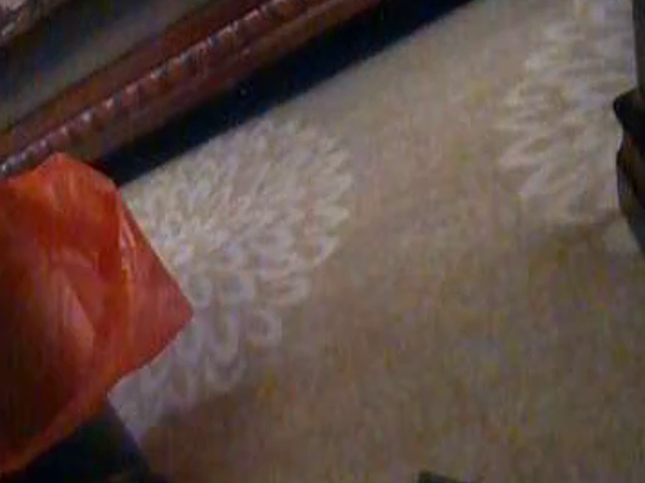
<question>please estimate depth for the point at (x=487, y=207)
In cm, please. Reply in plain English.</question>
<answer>The point at (x=487, y=207) appears at a camera distance of 56.5 cm.</answer>
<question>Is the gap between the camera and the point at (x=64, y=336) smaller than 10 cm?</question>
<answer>no</answer>
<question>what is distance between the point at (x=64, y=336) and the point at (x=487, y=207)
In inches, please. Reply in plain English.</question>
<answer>Measured in 3D, the distance from the point at (x=64, y=336) to the point at (x=487, y=207) is 15.2 in.</answer>
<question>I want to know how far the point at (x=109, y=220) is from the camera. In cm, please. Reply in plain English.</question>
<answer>The camera sees the point at (x=109, y=220) at a depth of 38.3 cm.</answer>
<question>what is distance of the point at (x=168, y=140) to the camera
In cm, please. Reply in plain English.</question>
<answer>From where the picture was taken, the point at (x=168, y=140) is about 99.8 cm away.</answer>
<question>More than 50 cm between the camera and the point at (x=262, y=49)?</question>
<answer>yes</answer>
